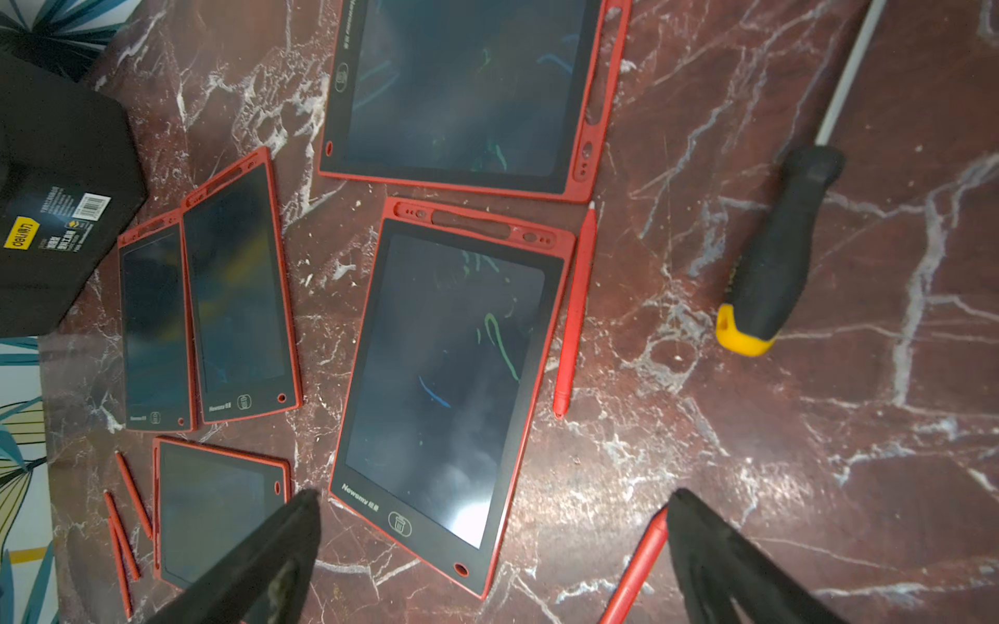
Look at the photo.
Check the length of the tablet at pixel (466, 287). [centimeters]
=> 22.5
